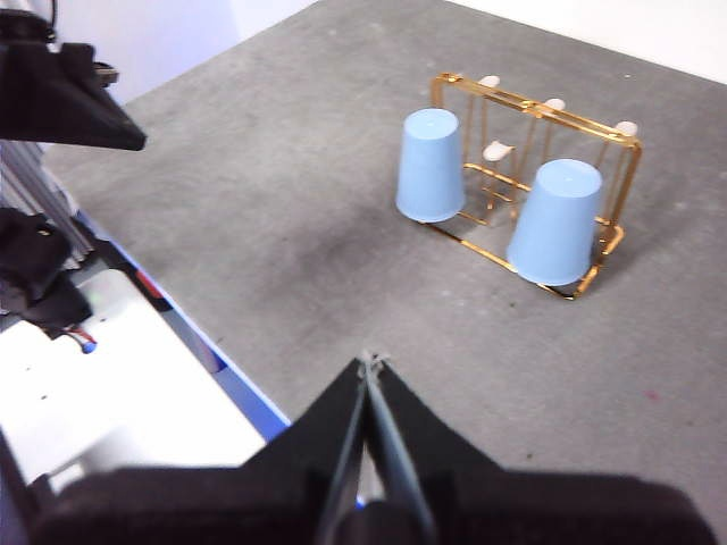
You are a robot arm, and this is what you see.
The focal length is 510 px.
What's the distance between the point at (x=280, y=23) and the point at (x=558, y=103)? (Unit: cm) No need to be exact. 67 cm
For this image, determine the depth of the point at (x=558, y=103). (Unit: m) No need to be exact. 0.55 m
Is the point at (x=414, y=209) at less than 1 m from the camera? yep
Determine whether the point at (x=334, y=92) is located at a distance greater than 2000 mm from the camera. nope
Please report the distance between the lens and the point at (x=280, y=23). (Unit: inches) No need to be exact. 40 in
